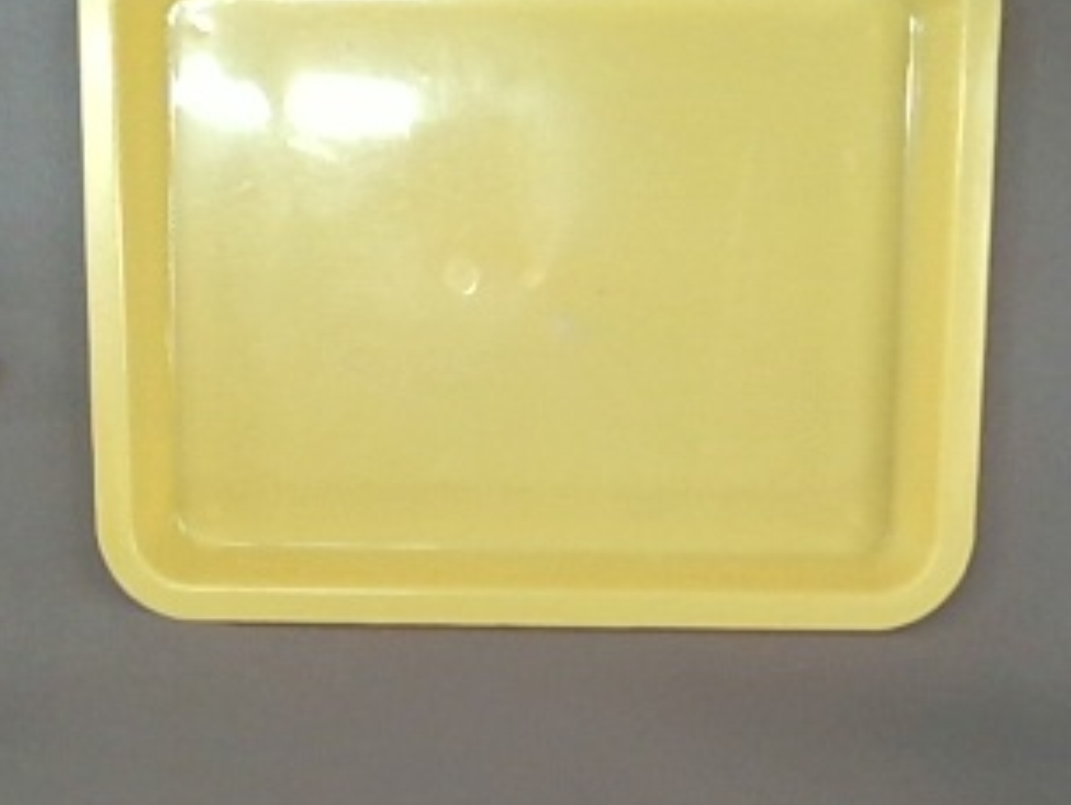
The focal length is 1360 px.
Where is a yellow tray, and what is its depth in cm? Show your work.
Position in the image: (544, 264)
Edges: (89, 264), (988, 264)
Apparent size = 988 - 89 = 899 px
Real size ~ 33.8 cm
Depth = focal length * real size / apparent size = 1360 * 33.8 / 899 = 51.1 cm
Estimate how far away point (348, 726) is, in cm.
55.6
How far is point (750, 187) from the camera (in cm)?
52.0
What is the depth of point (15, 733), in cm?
56.3
